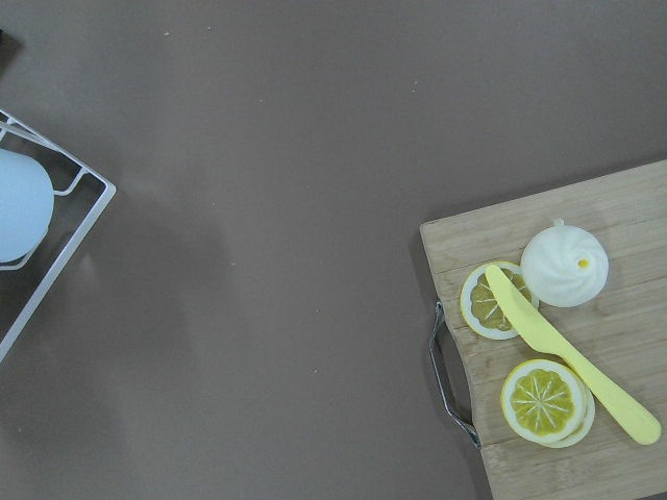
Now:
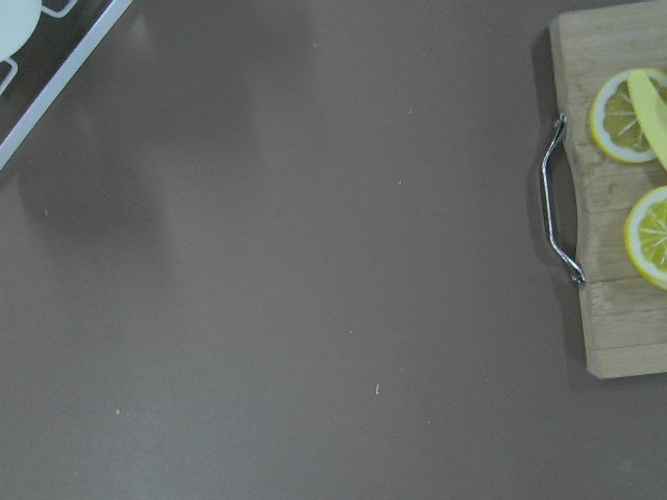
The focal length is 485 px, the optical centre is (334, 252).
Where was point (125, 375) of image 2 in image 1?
out of view
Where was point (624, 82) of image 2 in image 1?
[483, 275]
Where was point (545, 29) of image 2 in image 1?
[417, 232]
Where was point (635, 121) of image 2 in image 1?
[497, 305]
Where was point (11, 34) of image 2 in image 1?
out of view
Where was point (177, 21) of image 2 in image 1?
[116, 258]
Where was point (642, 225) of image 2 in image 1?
[514, 397]
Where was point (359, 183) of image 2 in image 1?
[281, 376]
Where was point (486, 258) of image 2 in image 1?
[397, 428]
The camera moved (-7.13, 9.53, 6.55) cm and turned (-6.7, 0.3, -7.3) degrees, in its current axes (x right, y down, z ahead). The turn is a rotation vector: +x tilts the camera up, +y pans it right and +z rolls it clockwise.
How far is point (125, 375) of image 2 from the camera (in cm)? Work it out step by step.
Same point in image 1: out of view, so can't triangulate
Depth by eye ≈ 35.2 cm
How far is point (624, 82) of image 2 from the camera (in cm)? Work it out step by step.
Same point in image 1: (483, 275)
Lens distortion: small
Corrected for the turn = (483, 275) rotated by (6.7, -0.3, 7.3) degrees = (480, 237)
Parallax in y = 237 − 82 = 155 px
Pixels from centre = 237 − 252 = -15 px
Depth = (focal length × move down − pixels from centre × move ahead) ÷ parallax = (485 × 9.53 − (-15) × 6.55) ÷ 155 = (4622.05 − (-98.25)) ÷ 155 = 4720.3 ÷ 155 = 30.5 cm
